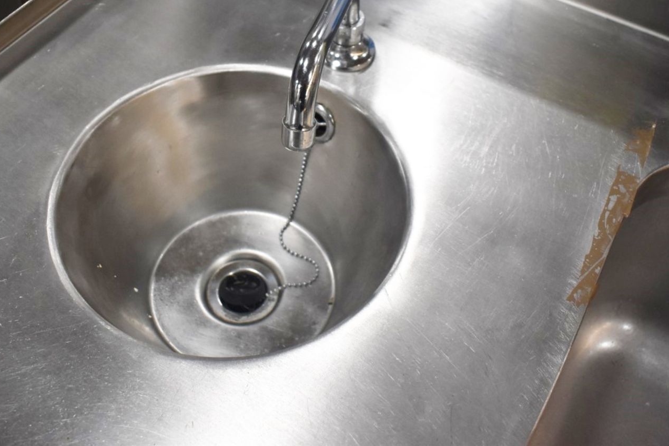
Input: what is distance of the metal plug chain at (x=283, y=238) to the camera
a: 2057mm
b: 4512mm
c: 938mm
d: 428mm
Output: c
Input: If I drew a straight line from the chrome faucet at (x=321, y=51) to the metal plug chain at (x=283, y=238), how long would it be?
a: 267mm
b: 157mm
Output: a
Input: Let me know the depth of the chrome faucet at (x=321, y=51).
a: 728mm
b: 5068mm
c: 1390mm
d: 2654mm
Output: a
